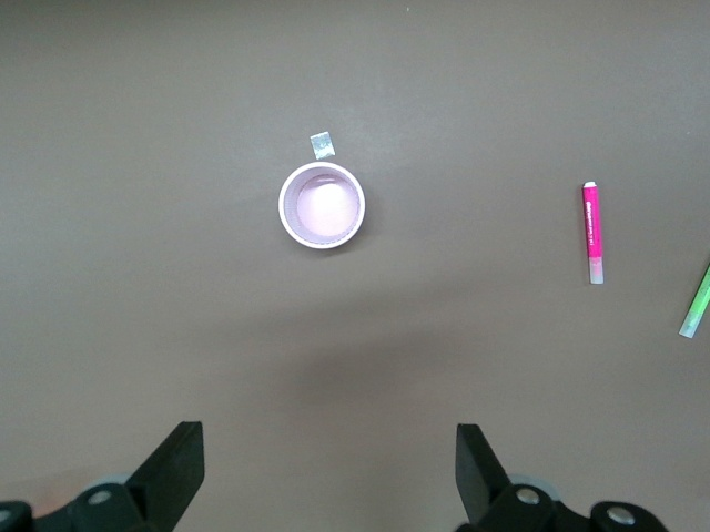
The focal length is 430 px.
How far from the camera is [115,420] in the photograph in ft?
1.890

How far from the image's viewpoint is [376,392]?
578mm

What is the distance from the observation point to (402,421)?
1.918ft

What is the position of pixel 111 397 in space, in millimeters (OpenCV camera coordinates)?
(-331, 170, 571)

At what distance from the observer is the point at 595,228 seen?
54.9cm

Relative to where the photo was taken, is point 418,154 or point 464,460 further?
point 418,154

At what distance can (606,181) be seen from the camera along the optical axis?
544 mm

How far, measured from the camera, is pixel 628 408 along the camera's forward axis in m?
0.589

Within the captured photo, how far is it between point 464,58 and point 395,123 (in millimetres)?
114

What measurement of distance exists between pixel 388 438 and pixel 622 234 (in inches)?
16.20

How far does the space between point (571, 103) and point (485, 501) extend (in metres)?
0.546

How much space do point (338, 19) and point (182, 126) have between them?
229mm

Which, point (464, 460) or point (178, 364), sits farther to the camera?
point (178, 364)

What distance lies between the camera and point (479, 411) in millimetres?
585

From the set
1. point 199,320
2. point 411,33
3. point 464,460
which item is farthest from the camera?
point 199,320

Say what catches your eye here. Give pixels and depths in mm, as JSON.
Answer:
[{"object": "pink cup", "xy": [323, 207], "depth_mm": 537}]

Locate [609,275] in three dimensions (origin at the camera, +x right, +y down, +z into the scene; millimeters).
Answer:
(331, 6, 562)

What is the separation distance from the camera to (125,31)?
50.6cm
